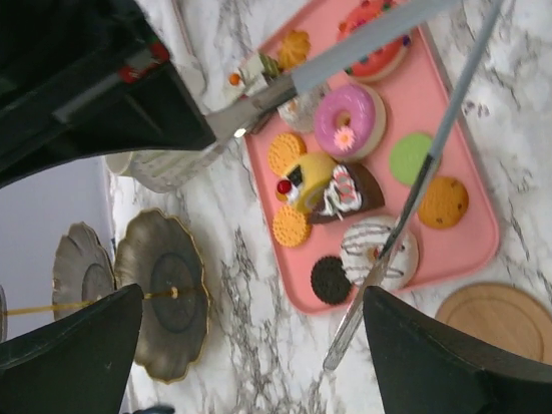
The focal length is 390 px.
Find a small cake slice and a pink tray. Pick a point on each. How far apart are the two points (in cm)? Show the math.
Small cake slice: pixel (354, 192), depth: about 34.5 cm
Pink tray: pixel (414, 94), depth: about 34.0 cm
Difference across the image: about 10.0 cm
Depth difference = 34.5 - 34.0 = 0.5 cm
Total distance = sqrt(difference across the image^2 + depth difference^2) = sqrt(10.0^2 + 0.5^2) = 10.0 cm
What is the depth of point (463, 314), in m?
0.317
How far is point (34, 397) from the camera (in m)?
0.081
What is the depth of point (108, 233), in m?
0.742
